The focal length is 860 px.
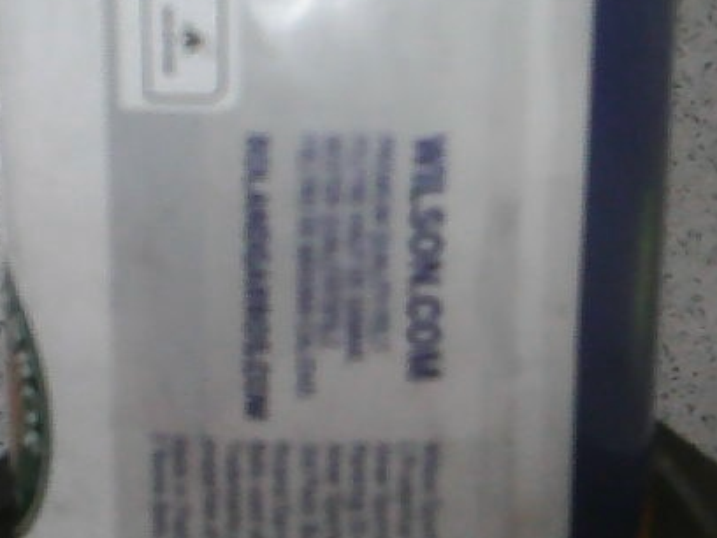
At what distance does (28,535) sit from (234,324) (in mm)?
26

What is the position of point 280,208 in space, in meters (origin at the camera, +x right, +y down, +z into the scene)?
(-0.006, -0.005, 0.071)

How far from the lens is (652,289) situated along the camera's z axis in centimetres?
8.6

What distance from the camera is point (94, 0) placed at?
0.067m

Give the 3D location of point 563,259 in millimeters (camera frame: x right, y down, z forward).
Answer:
(18, -1, 77)

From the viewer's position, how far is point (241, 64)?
6.9 centimetres

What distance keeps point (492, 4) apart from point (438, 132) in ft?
0.036

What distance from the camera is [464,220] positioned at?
7.3 centimetres

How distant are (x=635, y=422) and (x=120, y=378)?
0.049 metres

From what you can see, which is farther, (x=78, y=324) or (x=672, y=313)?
(x=672, y=313)

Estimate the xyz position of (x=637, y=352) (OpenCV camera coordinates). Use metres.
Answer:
(0.026, 0.008, 0.084)

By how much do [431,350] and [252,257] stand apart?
17mm

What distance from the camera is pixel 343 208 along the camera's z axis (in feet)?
0.234

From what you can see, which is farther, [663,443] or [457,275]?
[663,443]

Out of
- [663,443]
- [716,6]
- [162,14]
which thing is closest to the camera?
[162,14]

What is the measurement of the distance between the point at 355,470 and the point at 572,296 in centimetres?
2.4

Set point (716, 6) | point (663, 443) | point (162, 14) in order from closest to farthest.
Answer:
1. point (162, 14)
2. point (663, 443)
3. point (716, 6)

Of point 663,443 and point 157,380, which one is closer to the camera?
point 157,380

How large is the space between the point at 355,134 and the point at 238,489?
0.032 m

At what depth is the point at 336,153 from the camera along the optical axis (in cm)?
7.0

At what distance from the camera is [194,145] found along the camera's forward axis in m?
0.069

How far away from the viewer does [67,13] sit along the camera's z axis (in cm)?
6.7

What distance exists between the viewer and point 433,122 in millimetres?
71
